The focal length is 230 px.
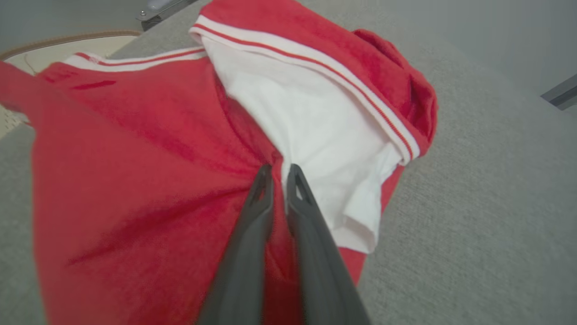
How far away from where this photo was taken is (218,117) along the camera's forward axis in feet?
0.402

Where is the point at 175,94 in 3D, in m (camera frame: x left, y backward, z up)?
(0.065, -0.127, 0.039)

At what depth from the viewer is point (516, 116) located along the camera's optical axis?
212 millimetres

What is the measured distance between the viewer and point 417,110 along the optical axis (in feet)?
0.470

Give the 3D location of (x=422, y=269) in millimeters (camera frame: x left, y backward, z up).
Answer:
(-74, -124, -59)

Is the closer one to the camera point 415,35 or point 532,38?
point 415,35

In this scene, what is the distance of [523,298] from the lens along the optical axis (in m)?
0.128

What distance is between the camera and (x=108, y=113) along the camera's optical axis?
123mm

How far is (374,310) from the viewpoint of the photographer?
0.112 metres

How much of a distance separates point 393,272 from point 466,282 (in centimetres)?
4.6

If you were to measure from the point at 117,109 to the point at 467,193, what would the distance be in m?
0.228

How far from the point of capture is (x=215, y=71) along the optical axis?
136mm

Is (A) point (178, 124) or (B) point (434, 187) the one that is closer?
(A) point (178, 124)

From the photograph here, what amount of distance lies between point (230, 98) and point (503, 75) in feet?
1.049

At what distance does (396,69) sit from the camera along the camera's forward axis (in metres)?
0.142

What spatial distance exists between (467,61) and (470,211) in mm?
196

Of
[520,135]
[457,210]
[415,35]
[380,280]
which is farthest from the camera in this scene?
[415,35]
